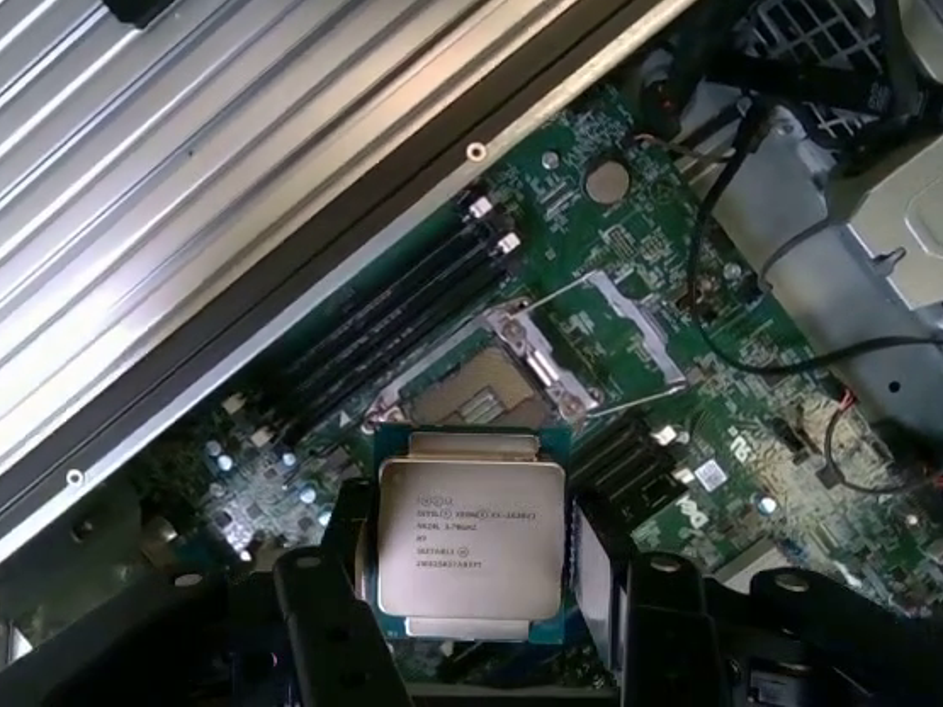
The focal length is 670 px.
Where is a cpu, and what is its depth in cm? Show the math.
Location: (469, 539)
Endpoints: (463, 639), (469, 432)
Size in pixels = sqrt((469 - 463)^2 + (639 - 432)^2) = 207 px
Physical size ≈ 4.2 cm
Depth = focal length * physical size / size in pixels = 670 * 4.2 / 207 = 13.6 cm
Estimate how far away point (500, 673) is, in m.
0.334
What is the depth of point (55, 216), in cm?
35.2
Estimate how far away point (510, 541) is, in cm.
13.7
